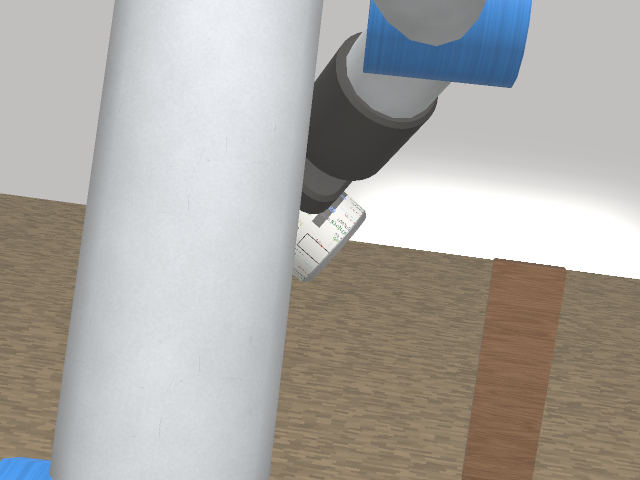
1. Is the separation between pixel 333,249 and the camera under 30 cm? Format: JSON
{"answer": false}
2. Guess how far pixel 241,0 is from the lens. Answer in centimeters. Format: JSON
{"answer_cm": 28.1}
3. Work out which of pixel 518,45 and pixel 443,292 is closer to the camera. Format: JSON
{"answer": "pixel 518,45"}
4. What is the distance between the camera and pixel 319,288? Answer in centimeters. Format: JSON
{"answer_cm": 405.8}
